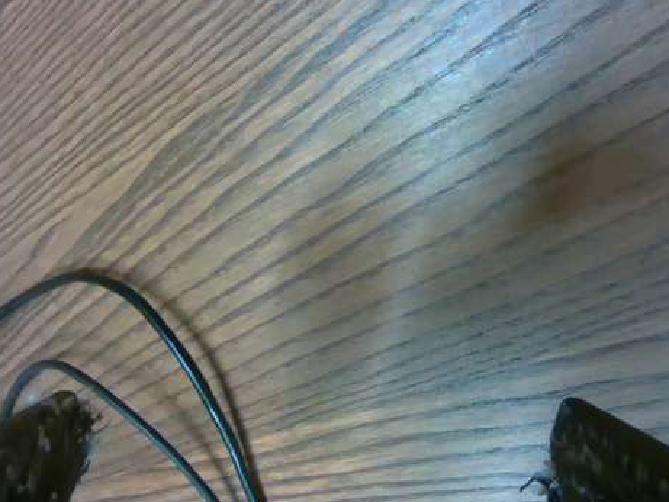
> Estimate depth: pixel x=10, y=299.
22.7 cm
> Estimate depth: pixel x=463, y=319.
15.1 cm
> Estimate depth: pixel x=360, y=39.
13.9 cm
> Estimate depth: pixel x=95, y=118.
18.1 cm
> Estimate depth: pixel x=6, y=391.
24.8 cm
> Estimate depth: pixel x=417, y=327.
15.7 cm
